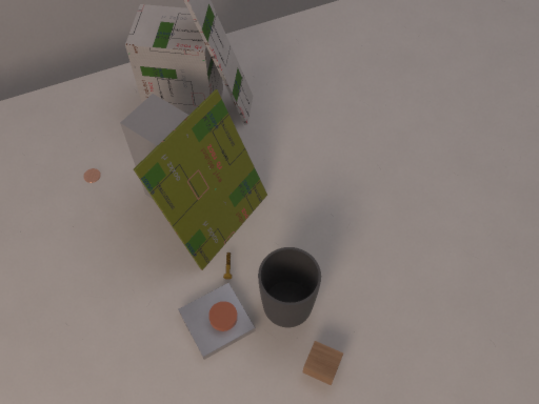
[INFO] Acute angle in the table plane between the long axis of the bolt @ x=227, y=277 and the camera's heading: 0°
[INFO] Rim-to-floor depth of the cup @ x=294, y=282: 8.4 cm
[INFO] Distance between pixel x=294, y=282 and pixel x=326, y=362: 11.7 cm
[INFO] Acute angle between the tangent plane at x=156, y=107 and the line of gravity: 90°
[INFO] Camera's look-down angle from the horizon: 59°
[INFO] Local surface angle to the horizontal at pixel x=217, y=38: 74°
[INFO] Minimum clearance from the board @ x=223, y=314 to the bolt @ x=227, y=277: 0.9 cm
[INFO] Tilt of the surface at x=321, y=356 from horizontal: 0°
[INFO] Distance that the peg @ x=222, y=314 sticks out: 1.0 cm
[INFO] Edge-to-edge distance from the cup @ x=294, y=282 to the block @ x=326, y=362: 3.0 cm
